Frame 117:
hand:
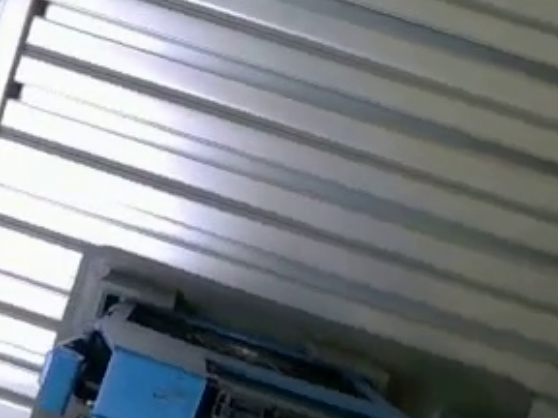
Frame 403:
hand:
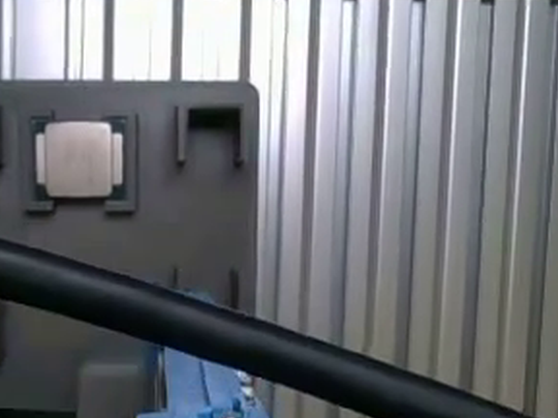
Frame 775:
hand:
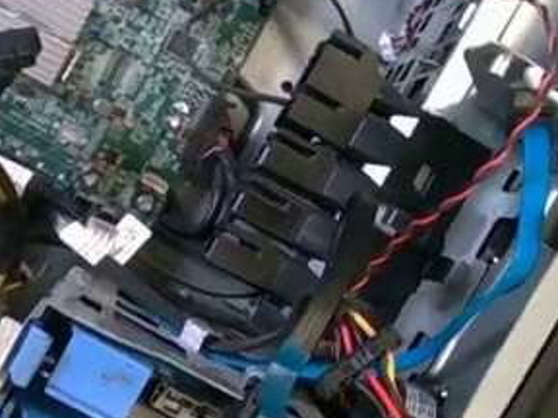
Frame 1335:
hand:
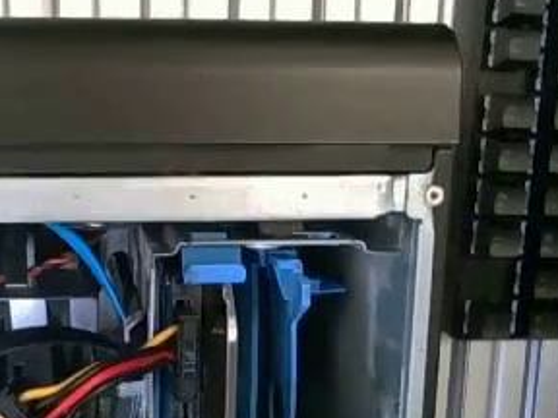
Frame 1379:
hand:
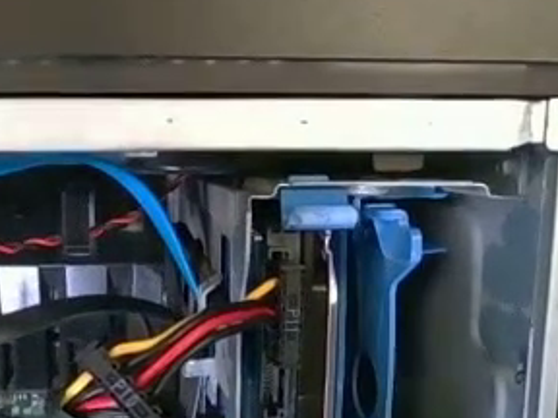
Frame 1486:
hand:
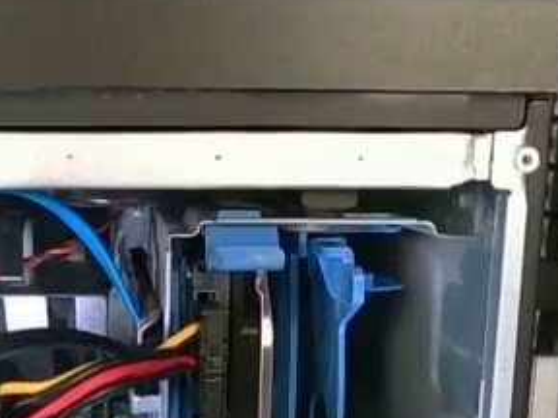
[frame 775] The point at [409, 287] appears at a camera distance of 11.6 inches.
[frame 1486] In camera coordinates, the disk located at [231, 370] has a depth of 6.9 inches.
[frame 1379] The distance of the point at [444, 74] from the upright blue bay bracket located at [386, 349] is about 3.3 inches.
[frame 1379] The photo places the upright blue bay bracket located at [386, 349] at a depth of 8.7 inches.
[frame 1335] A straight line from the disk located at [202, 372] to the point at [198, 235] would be 1.5 inches long.
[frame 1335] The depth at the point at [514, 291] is 14.9 inches.
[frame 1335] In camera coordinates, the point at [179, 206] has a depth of 7.4 inches.
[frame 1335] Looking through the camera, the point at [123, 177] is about 7.2 inches away.
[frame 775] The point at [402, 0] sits 15.5 inches from the camera.
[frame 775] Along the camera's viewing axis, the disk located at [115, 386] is 8.8 inches out.
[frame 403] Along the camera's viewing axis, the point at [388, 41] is 18.5 inches out.
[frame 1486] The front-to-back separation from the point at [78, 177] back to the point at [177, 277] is 0.9 inches.
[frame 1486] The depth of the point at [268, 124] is 6.0 inches.
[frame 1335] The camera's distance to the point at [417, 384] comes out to 8.3 inches.
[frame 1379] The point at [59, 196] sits 8.6 inches from the camera.
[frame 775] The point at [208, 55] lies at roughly 14.3 inches from the camera.
